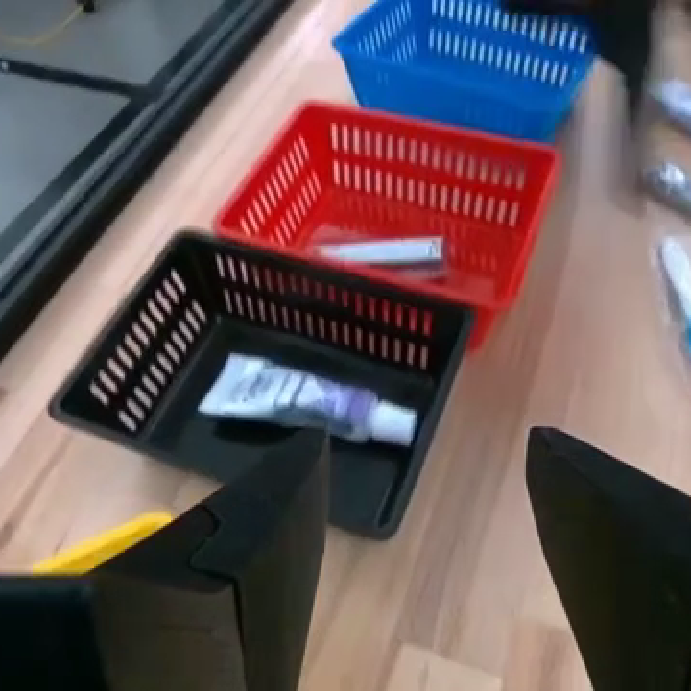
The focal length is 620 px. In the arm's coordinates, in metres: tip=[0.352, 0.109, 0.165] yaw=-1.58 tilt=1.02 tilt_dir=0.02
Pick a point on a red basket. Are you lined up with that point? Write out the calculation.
Red basket: pixel (404, 194)
Going straight down, the gripper lands at: (428, 668)
Gap right in the picture ≈ -0.001 m
Gap up in the picture ≈ 0.250 m
Picture right, in the arm's axes = (cos(yaw), sin(yaw)) = (cos(-1.58), sin(-1.58)) = (-0.009, -1.000)
Picture up, in the arm's axes = (-sin(yaw), cos(yaw)) = (1.000, -0.009)
Move = gap right * picture right + gap up * picture up = -0.001 * (-0.009, -1.000) + 0.250 * (1.000, -0.009) = (0.250, -0.001) m
Target = tip + move = (0.352, 0.109) + (0.250, -0.001) = (0.602, 0.108) m
Distance to move = sqrt(0.250^2 + (-0.001)^2) = 0.250 m
Lined up (within 0.02 m)? 0.250 >= 0.02, so no
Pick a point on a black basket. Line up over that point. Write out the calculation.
Black basket: pixel (271, 369)
Going straight down, the gripper lands at: (428, 668)
Gap right in the picture ≈ -0.069 m
Gap up in the picture ≈ 0.128 m
Picture right, in the arm's axes = (cos(yaw), sin(yaw)) = (cos(-1.58), sin(-1.58)) = (-0.009, -1.000)
Picture up, in the arm's axes = (-sin(yaw), cos(yaw)) = (1.000, -0.009)
Move = gap right * picture right + gap up * picture up = -0.069 * (-0.009, -1.000) + 0.128 * (1.000, -0.009) = (0.129, 0.068) m
Target = tip + move = (0.352, 0.109) + (0.129, 0.068) = (0.481, 0.177) m
Distance to move = sqrt(0.129^2 + 0.068^2) = 0.146 m
Lined up to begin with (within 0.02 m)? 0.146 >= 0.02, so no
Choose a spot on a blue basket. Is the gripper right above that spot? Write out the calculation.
Blue basket: pixel (469, 60)
Going straight down, the gripper lands at: (428, 668)
Gap right in the picture ≈ 0.050 m
Gap up in the picture ≈ 0.395 m
Picture right, in the arm's axes = (cos(yaw), sin(yaw)) = (cos(-1.58), sin(-1.58)) = (-0.009, -1.000)
Picture up, in the arm's axes = (-sin(yaw), cos(yaw)) = (1.000, -0.009)
Move = gap right * picture right + gap up * picture up = 0.050 * (-0.009, -1.000) + 0.395 * (1.000, -0.009) = (0.395, -0.054) m
Target = tip + move = (0.352, 0.109) + (0.395, -0.054) = (0.747, 0.055) m
Distance to move = sqrt(0.395^2 + (-0.054)^2) = 0.399 m
Lined up (within 0.02 m)? 0.399 >= 0.02, so no
